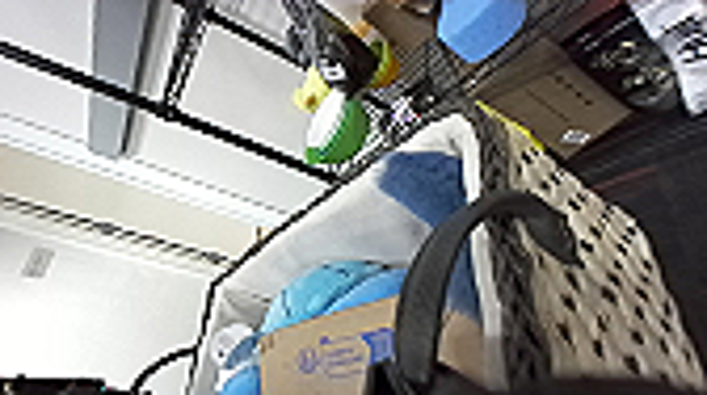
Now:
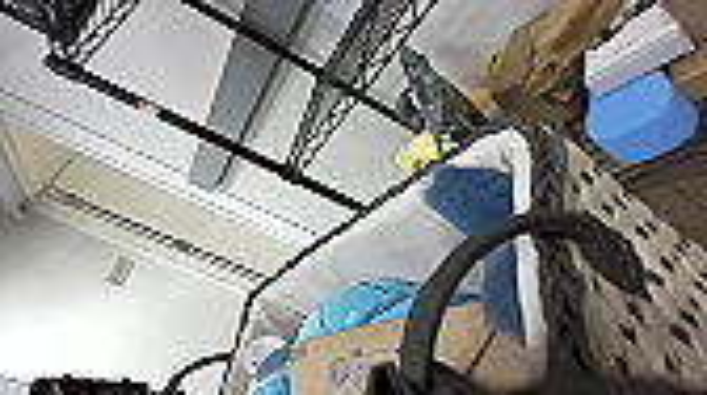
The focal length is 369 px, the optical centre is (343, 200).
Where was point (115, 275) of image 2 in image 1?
[32, 266]
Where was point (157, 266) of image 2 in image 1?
[81, 254]
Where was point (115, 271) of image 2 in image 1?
[31, 262]
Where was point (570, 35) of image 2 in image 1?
out of view
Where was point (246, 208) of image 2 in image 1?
[159, 175]
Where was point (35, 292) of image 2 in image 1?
out of view
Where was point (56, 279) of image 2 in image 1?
out of view
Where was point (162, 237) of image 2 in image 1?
[77, 220]
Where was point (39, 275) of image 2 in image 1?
out of view
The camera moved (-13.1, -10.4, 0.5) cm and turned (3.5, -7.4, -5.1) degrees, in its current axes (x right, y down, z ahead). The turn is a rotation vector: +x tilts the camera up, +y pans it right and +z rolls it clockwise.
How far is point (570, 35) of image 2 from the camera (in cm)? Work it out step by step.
In image 1: out of view, so can't triangulate
Estimated depth ≈ 58.4 cm
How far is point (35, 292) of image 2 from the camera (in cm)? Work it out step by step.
In image 1: out of view, so can't triangulate
Estimated depth ≈ 224.7 cm
